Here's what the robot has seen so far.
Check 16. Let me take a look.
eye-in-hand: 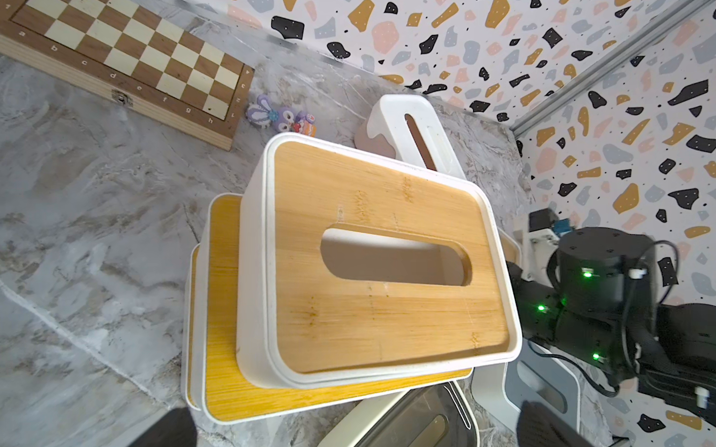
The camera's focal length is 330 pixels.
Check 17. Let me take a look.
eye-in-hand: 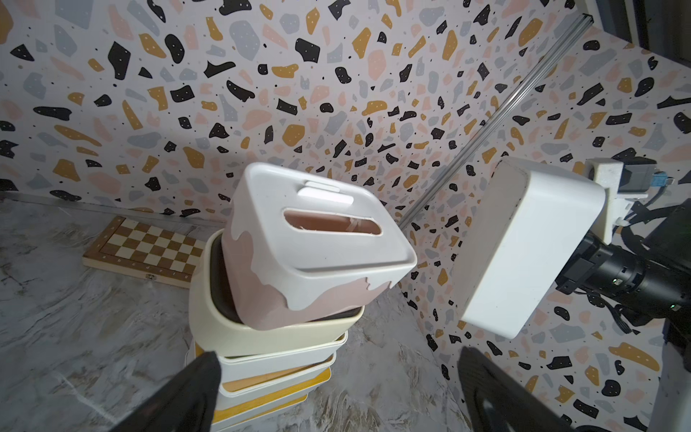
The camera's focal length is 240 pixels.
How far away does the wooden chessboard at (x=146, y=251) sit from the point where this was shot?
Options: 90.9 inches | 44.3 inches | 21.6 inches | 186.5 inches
21.6 inches
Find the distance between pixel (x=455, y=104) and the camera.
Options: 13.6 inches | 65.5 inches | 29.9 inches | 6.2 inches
29.9 inches
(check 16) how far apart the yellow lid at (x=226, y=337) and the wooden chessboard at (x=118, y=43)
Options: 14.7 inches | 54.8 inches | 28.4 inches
14.7 inches
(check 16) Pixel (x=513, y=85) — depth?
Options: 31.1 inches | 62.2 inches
31.1 inches
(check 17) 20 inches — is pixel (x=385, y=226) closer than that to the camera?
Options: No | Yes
Yes
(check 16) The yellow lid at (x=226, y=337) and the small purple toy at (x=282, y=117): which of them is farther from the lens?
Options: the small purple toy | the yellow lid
the small purple toy
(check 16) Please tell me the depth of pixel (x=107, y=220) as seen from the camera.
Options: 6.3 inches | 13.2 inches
13.2 inches
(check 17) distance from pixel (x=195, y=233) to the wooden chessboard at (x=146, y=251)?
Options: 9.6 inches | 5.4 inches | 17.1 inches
5.4 inches
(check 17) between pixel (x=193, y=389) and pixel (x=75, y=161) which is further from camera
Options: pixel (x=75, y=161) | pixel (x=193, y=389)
pixel (x=75, y=161)
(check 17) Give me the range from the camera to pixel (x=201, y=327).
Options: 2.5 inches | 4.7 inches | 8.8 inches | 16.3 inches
8.8 inches
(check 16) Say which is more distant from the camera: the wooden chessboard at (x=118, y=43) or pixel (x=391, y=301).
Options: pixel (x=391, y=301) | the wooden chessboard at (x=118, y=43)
the wooden chessboard at (x=118, y=43)
